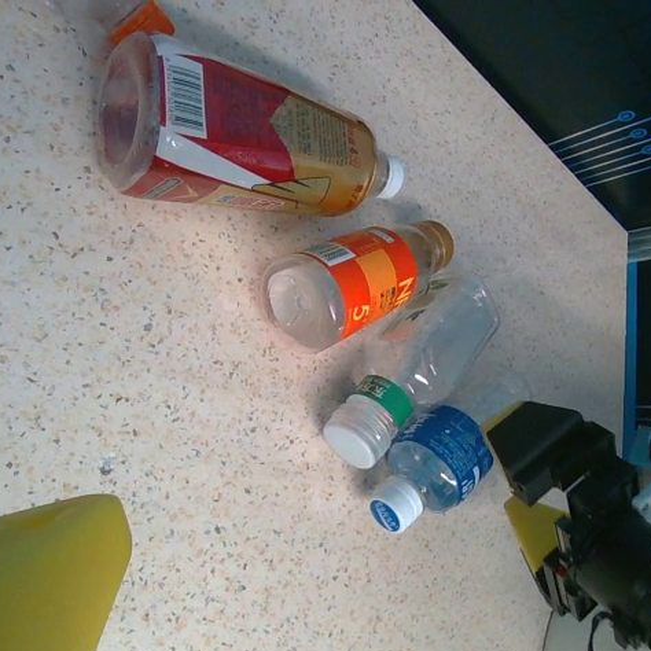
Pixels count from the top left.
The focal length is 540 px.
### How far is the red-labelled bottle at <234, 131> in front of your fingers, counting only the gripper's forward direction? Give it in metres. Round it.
0.20 m forward.

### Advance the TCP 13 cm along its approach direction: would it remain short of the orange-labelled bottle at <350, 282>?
yes

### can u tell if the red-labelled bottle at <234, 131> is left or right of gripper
Left, I think.

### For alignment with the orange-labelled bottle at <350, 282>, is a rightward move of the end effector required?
no

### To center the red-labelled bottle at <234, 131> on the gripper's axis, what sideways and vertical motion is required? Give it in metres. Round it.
To line the gripper up with the red-labelled bottle at <234, 131> in its own frame, it should move 0.08 m left and 0.04 m up.

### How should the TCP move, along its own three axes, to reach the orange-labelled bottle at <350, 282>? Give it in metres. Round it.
Move 0.02 m left, 0.04 m down and 0.21 m forward.

